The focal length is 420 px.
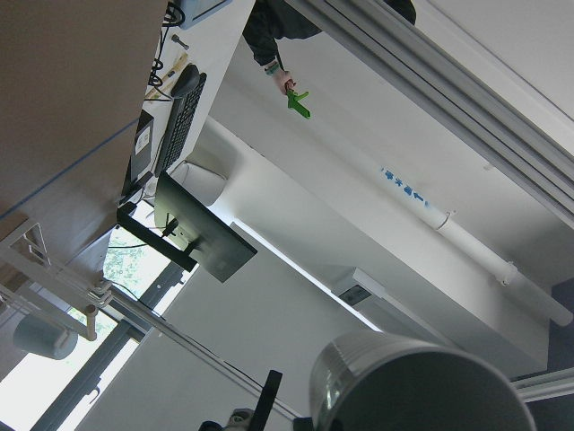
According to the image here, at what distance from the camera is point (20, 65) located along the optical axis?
423 mm

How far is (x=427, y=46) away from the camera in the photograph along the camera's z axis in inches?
18.61

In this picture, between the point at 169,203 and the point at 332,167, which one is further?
the point at 332,167

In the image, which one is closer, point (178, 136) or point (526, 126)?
point (526, 126)

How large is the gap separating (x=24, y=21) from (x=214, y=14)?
2.440 feet

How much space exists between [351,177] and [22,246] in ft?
7.00

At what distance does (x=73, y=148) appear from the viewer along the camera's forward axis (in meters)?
0.64

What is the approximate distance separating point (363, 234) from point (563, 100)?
1299mm

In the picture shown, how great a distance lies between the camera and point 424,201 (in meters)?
2.62

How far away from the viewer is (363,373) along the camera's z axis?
0.573 ft

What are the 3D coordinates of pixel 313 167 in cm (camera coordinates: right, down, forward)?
(15.9, -30.9, 255.3)

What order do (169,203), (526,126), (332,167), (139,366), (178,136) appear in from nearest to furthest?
(526,126), (169,203), (178,136), (139,366), (332,167)

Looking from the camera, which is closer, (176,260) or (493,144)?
(493,144)

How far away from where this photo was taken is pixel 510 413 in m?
0.19

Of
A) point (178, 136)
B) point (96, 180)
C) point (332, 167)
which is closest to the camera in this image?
point (96, 180)

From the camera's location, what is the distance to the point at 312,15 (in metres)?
0.49

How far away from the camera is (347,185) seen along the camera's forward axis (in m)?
2.59

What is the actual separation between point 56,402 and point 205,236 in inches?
71.34

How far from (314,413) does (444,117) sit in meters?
0.42

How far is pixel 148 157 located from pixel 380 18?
2.675ft

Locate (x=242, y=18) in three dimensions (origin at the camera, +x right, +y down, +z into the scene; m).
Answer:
(-0.136, -0.604, 1.262)

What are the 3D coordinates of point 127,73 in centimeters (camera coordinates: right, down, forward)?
(-24.3, -22.0, 63.4)

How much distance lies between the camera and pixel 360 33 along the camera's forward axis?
1.586ft
